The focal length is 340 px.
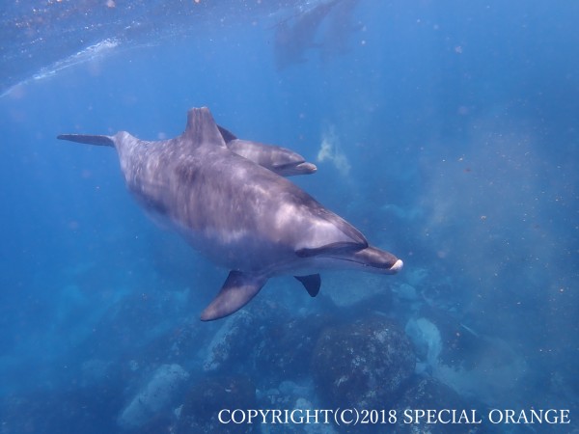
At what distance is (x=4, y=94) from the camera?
32.4 m

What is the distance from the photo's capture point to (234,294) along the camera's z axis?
4.16 m

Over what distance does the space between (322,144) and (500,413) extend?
2348 centimetres

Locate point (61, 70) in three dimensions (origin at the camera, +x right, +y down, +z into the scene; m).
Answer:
(-22.02, -14.10, 33.22)

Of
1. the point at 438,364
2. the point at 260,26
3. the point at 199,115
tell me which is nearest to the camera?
the point at 199,115

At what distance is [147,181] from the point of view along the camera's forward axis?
20.8ft

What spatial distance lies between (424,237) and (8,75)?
3169 centimetres

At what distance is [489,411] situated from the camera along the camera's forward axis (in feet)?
34.7

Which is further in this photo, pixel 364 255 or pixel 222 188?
pixel 222 188

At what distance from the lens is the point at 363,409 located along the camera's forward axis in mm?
10148

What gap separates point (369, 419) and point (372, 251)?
30.0ft

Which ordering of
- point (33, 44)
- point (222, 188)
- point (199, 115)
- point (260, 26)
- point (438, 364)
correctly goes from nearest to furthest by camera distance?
point (222, 188)
point (199, 115)
point (438, 364)
point (33, 44)
point (260, 26)

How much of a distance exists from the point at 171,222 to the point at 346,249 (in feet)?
11.9

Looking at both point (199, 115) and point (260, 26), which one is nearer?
point (199, 115)

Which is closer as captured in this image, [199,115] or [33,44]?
[199,115]

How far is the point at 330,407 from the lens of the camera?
10.6m

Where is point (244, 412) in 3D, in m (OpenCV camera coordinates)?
(-1.45, 6.34, 11.16)

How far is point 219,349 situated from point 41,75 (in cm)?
3254

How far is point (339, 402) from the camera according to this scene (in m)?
10.3

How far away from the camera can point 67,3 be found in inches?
651

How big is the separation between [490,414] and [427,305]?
4.77 m

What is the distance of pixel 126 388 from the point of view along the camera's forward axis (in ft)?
50.8

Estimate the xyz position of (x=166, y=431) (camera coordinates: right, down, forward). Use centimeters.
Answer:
(-415, 724, 1162)
